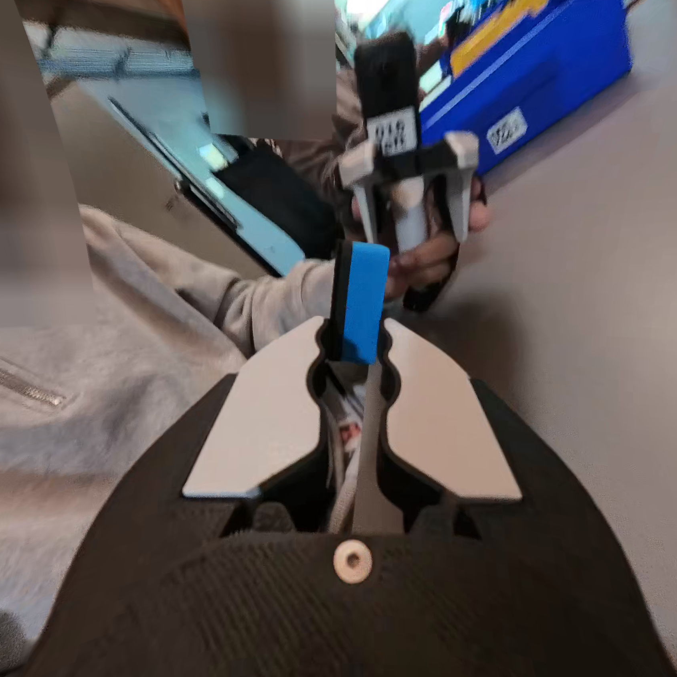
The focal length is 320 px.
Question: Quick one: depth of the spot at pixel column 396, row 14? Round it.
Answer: approx. 478 cm

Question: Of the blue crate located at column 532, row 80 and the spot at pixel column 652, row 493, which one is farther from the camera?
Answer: the blue crate located at column 532, row 80

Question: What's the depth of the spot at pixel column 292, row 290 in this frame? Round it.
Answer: approx. 38 cm

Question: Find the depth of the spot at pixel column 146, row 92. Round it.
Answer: approx. 400 cm

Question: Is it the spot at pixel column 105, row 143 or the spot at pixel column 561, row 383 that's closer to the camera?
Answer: the spot at pixel column 561, row 383

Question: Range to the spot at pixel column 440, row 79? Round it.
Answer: approx. 131 cm

